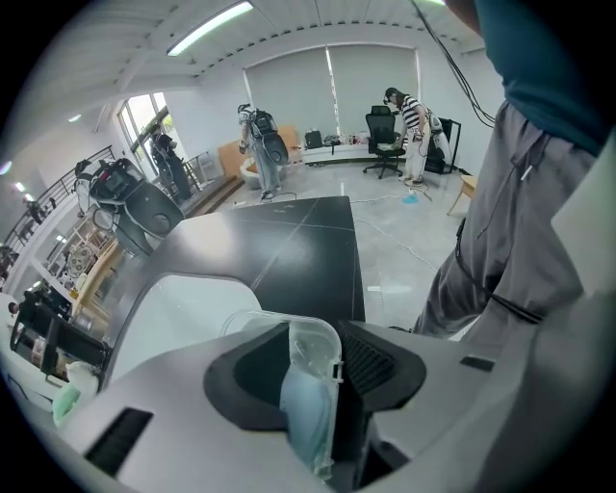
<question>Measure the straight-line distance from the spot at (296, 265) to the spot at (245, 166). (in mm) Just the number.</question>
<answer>3220</answer>
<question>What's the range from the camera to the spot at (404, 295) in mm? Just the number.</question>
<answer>807</answer>
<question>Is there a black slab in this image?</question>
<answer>yes</answer>
